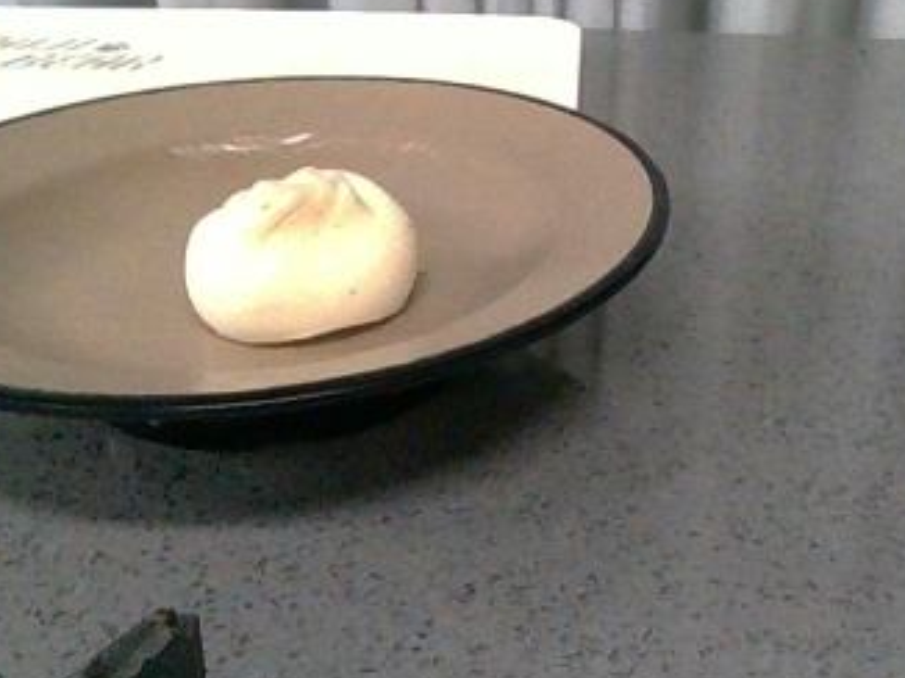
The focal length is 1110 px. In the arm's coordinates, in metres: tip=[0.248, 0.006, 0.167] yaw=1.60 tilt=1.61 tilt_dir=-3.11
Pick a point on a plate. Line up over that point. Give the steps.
Plate: at (1, 270)
Where the gripper would land: below the picture
Offset right in the picture ≈ -0.164 m
Offset up in the picture ≈ 0.214 m
Picture right, in the arm's axes = (cos(yaw), sin(yaw)) = (cos(1.60), sin(1.60)) = (-0.029, 1.000)
Picture up, in the arm's axes = (-sin(yaw), cos(yaw)) = (-1.000, -0.029)
Move = offset right × picture right + offset up × picture up = -0.164 × (-0.029, 1.000) + 0.214 × (-1.000, -0.029) = (-0.209, -0.170) m
New position = tip + move = (0.248, 0.006) + (-0.209, -0.170) = (0.039, -0.164) m
Distance to move = √((-0.209)² + (-0.170)²) = 0.269 m
Lined up before moving (within 0.02 m)? 0.269 ≥ 0.02, so no
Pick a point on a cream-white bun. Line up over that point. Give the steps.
Cream-white bun: at (303, 257)
Where the gripper would land: below the picture
Offset right in the picture ≈ -0.068 m
Offset up in the picture ≈ 0.177 m
Picture right, in the arm's axes = (cos(yaw), sin(yaw)) = (cos(1.60), sin(1.60)) = (-0.029, 1.000)
Picture up, in the arm's axes = (-sin(yaw), cos(yaw)) = (-1.000, -0.029)
Move = offset right × picture right + offset up × picture up = -0.068 × (-0.029, 1.000) + 0.177 × (-1.000, -0.029) = (-0.175, -0.073) m
New position = tip + move = (0.248, 0.006) + (-0.175, -0.073) = (0.073, -0.067) m
Distance to move = √((-0.175)² + (-0.073)²) = 0.190 m
Lined up before moving (within 0.02 m)? 0.190 ≥ 0.02, so no
